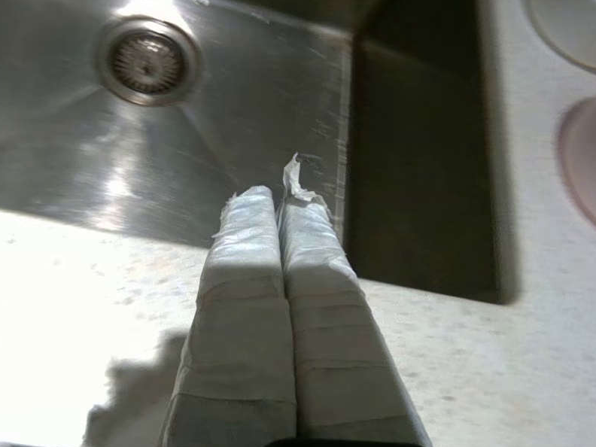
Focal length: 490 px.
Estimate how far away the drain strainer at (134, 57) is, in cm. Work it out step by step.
Real size ≈ 11.0 cm
Endpoints: (101, 46), (193, 77)
Apparent size = sqrt((193 - 101)^2 + (77 - 46)^2) = 97 px
Distance from the camera = focal length * real size / apparent size = 490 * 11.0 / 97 = 55.6 cm
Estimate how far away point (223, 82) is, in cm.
56.1
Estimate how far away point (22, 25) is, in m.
0.54
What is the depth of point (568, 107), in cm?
32.3
